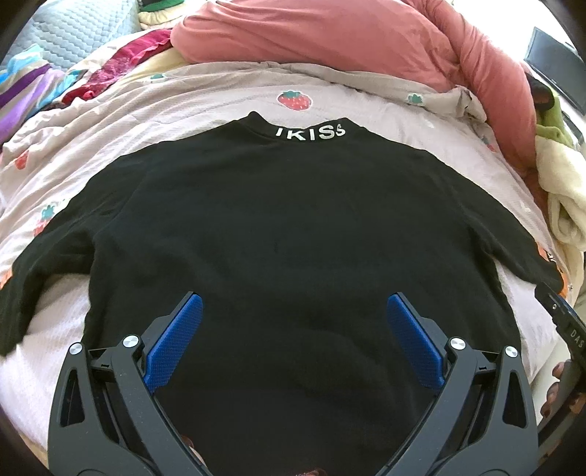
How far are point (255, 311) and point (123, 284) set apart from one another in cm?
10.5

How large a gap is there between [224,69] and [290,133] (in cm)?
29.1

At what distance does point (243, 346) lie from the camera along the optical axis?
0.412 ft

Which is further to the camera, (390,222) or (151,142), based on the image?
(151,142)

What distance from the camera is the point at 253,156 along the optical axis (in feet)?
0.76

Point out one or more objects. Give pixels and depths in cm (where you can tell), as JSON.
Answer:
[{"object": "black sweater", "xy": [293, 227], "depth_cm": 18.8}, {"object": "quilted grey-blue pillow", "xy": [73, 33]}, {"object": "pale strawberry-print quilt", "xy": [205, 91], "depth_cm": 31.8}, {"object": "rumpled pink duvet", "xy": [348, 40]}]

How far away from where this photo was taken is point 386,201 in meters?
0.22

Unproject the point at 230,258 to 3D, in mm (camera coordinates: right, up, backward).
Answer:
(-47, -18, -165)

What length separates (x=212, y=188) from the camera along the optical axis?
20.0cm

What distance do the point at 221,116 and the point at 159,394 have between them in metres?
0.32

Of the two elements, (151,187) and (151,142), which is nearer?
(151,187)

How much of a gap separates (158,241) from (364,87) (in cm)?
44.6

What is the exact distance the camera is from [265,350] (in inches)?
4.97

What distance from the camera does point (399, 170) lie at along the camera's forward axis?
0.24m

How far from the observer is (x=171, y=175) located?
0.659 ft

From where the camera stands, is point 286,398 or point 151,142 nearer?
point 286,398

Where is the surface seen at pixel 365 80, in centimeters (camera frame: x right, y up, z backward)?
(14.5, 30.6, -35.9)

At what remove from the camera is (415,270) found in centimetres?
17.7
